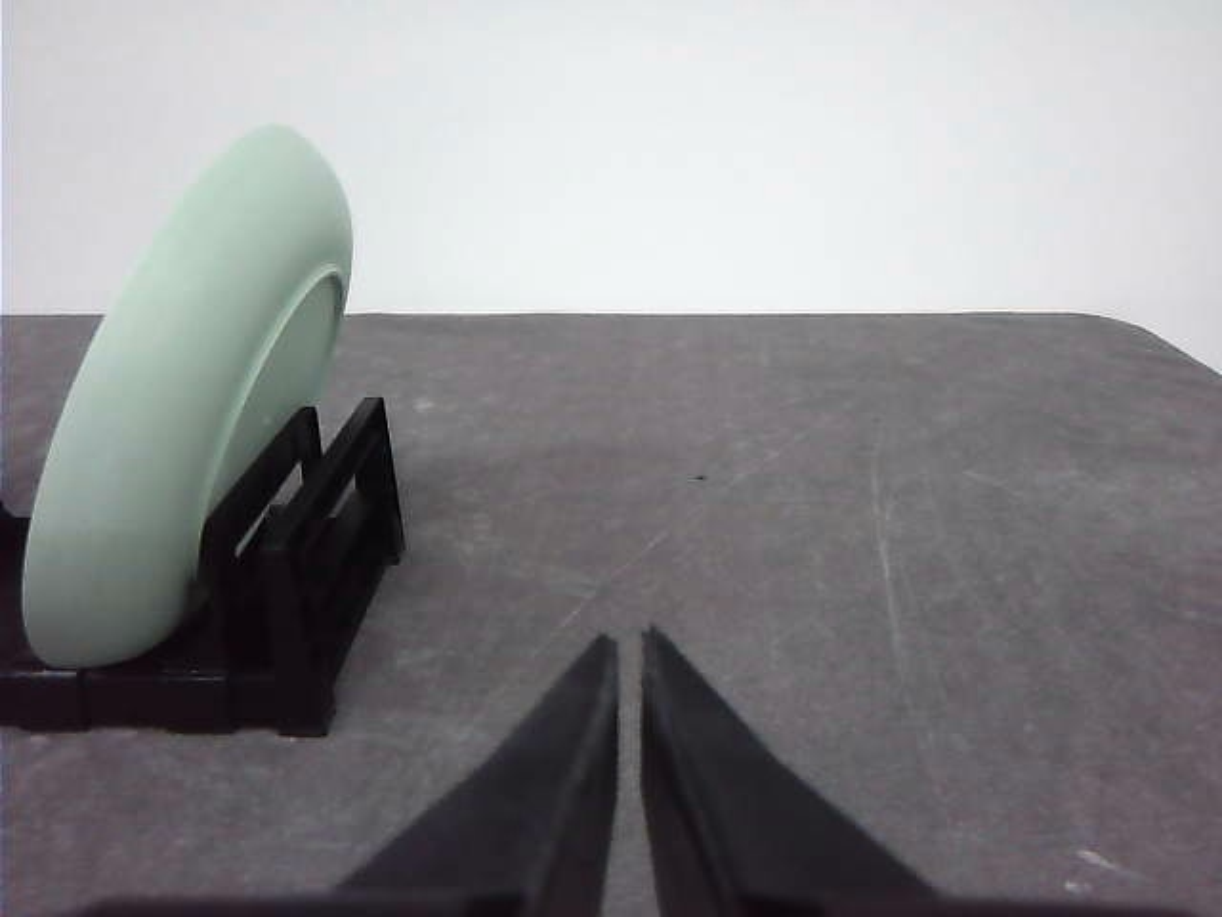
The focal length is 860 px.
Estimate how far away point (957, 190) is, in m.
0.687
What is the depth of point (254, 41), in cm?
63.5
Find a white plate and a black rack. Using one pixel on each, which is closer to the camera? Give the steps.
White plate: at (214, 342), depth ≈ 23.3 cm
Black rack: at (291, 574), depth ≈ 27.3 cm
Compare the depths: 23.3 < 27.3
Closer: white plate
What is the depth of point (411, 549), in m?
0.405
